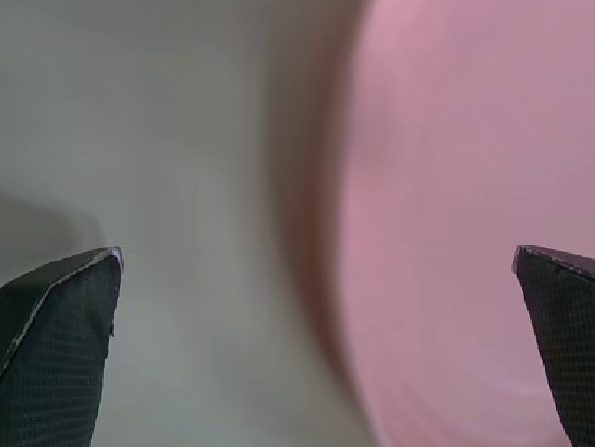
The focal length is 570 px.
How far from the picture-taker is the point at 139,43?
10.7 centimetres

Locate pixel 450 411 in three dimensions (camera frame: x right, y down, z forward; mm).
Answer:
(38, 47, 143)

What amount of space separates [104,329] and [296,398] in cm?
5.4

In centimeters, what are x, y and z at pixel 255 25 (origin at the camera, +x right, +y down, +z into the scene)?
(-0.9, -4.1, 11.8)

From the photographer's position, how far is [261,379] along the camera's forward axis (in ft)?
0.413

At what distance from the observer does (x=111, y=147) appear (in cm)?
10.7

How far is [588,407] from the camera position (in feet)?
0.272

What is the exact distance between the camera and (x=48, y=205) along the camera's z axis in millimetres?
102

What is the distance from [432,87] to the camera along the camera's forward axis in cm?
13.7

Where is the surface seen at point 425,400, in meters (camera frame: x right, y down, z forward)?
(0.031, 0.043, 0.140)

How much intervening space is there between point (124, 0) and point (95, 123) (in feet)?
0.078

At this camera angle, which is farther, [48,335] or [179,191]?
[179,191]

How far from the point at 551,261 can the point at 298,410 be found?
6.5 centimetres

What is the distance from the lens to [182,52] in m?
0.111

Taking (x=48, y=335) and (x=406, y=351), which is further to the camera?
(x=406, y=351)

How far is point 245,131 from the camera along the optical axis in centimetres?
11.9

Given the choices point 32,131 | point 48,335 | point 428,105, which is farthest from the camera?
point 428,105

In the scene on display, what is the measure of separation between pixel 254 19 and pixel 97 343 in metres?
0.072

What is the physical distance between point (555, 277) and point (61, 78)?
0.092 m

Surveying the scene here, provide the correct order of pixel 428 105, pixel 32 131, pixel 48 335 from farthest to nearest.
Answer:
pixel 428 105
pixel 32 131
pixel 48 335

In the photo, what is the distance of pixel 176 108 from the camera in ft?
0.366
